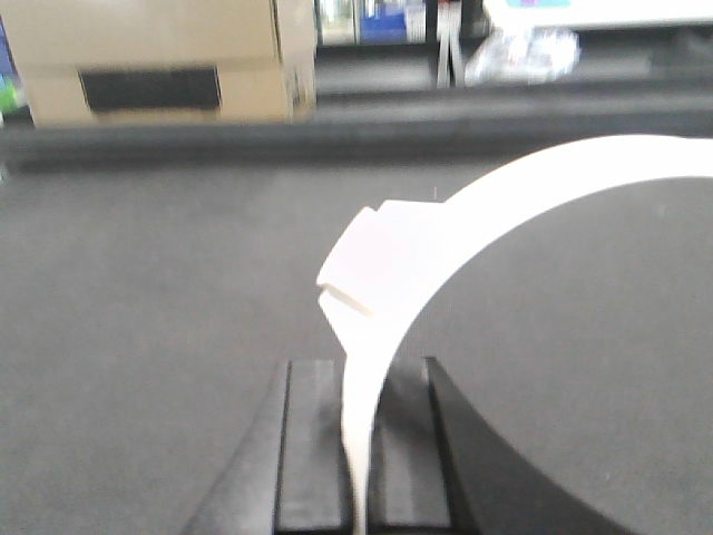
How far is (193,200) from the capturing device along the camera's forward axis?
2.820 ft

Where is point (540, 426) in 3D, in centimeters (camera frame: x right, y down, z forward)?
(14.2, 13.6, 42.7)

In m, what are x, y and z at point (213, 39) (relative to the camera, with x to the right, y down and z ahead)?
(-0.222, -0.328, 0.867)

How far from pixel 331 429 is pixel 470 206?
0.050 metres

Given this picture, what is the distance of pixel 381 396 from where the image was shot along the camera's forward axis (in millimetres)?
98

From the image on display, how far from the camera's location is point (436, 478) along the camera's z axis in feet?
0.267

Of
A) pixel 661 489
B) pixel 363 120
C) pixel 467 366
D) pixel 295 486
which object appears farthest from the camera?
pixel 363 120

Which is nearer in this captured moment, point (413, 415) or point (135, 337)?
point (413, 415)

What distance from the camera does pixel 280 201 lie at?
2.739ft

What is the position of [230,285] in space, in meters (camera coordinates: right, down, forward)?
(-0.150, 0.044, 0.660)

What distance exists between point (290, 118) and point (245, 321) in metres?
0.425

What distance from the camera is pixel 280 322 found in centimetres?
59.5

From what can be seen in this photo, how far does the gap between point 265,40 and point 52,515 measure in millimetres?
690

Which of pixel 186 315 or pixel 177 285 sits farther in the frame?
pixel 177 285

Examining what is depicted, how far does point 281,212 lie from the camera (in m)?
0.806

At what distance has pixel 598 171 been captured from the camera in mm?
110

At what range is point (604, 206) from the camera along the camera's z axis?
73.2 centimetres

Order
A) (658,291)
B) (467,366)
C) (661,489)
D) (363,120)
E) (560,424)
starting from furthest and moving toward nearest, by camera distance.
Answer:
(363,120)
(658,291)
(467,366)
(560,424)
(661,489)

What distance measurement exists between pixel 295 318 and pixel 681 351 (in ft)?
1.222

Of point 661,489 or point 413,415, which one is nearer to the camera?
point 413,415

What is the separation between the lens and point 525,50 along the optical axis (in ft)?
4.684

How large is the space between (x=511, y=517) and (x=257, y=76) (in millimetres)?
898

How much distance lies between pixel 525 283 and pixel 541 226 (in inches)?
5.11
